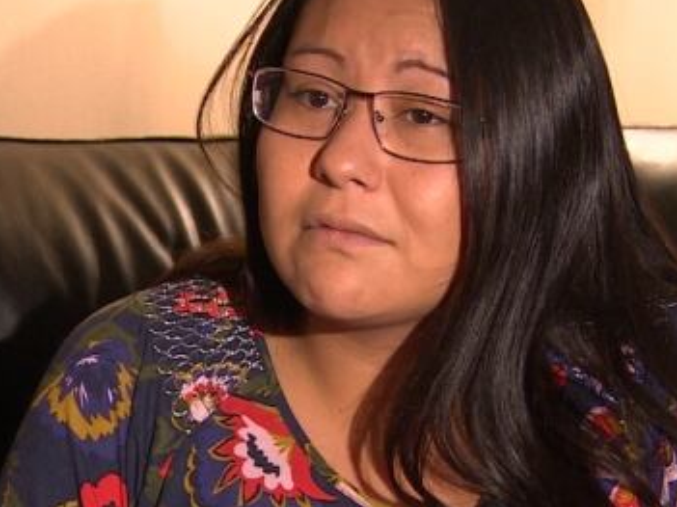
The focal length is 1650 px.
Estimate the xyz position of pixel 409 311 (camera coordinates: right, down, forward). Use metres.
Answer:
(0.05, 0.04, 1.18)

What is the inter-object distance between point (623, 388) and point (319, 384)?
22cm

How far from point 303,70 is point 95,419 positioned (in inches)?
11.5

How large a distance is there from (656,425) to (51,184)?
606 millimetres

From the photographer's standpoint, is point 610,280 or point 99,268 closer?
point 610,280

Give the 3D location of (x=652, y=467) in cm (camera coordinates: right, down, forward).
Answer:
(23, 15, 121)

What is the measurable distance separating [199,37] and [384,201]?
978 mm

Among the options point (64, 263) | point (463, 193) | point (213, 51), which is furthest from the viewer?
point (213, 51)

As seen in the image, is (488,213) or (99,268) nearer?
(488,213)

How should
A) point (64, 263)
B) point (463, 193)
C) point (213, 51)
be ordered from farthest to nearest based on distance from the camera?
point (213, 51), point (64, 263), point (463, 193)

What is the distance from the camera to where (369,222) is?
1.12 metres

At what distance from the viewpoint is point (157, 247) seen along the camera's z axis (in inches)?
60.0

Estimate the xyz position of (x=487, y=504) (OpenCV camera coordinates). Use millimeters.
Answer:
(105, 178, 1177)

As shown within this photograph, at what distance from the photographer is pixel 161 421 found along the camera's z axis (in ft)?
3.90

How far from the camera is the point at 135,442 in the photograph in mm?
1189

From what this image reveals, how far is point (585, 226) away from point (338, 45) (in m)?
0.22

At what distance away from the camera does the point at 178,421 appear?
119 centimetres

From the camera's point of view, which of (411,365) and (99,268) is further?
(99,268)

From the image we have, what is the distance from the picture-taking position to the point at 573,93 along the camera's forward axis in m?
1.17

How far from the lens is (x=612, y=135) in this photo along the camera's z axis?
122cm

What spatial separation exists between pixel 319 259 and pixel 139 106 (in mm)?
942

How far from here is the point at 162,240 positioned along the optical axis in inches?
60.4

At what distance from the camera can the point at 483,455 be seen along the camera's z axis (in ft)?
3.86
